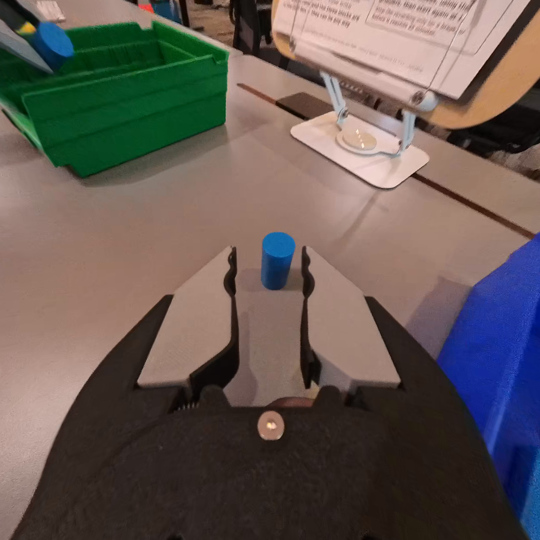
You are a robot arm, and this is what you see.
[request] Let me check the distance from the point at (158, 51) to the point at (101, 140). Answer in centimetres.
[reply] 29.4 centimetres
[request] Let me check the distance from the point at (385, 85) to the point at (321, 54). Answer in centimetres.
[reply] 9.6 centimetres
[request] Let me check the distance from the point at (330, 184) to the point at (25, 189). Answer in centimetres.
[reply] 42.3 centimetres
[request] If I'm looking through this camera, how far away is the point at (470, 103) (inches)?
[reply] 9.1 inches
